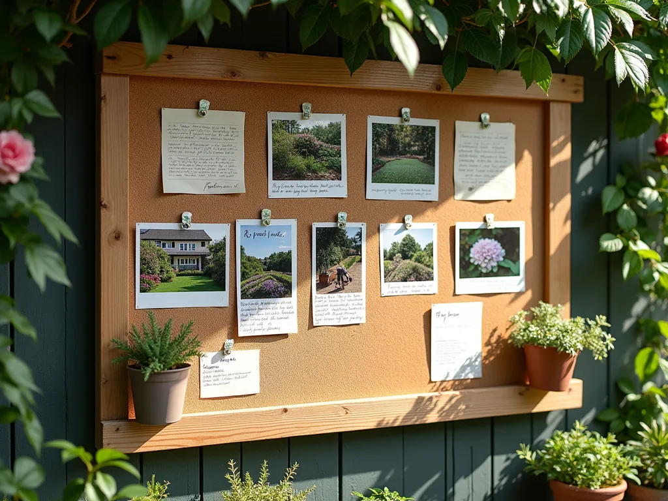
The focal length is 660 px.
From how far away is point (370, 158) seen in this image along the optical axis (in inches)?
82.7

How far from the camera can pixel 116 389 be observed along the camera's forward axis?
1.84m

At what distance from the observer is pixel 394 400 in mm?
2111

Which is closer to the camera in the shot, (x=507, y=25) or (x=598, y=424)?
(x=507, y=25)

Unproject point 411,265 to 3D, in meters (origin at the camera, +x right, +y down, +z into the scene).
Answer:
(0.25, 0.05, 2.17)

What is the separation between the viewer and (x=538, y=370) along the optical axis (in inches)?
86.8

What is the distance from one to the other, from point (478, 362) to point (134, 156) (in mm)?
1292

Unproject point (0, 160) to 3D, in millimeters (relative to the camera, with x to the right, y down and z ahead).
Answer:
(-633, -171, 1263)

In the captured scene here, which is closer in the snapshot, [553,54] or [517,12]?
[517,12]

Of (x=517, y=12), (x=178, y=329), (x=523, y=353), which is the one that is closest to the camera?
(x=517, y=12)

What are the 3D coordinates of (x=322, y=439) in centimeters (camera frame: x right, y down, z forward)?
(-4, 60, 210)

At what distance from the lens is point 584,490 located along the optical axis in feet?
6.95

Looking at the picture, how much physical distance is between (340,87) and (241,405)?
1013 millimetres

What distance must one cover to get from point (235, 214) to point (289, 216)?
0.17m

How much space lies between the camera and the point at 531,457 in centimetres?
234

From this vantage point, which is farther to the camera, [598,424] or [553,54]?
[598,424]

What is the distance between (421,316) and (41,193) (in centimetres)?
121

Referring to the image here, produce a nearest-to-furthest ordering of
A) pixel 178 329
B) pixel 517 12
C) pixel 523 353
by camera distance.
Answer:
pixel 517 12 → pixel 178 329 → pixel 523 353

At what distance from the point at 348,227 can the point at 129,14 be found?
3.12 feet

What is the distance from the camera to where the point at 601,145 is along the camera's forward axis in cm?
247

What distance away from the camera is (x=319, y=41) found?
81.1 inches

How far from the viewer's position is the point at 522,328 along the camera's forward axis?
87.5 inches

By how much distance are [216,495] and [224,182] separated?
93 cm
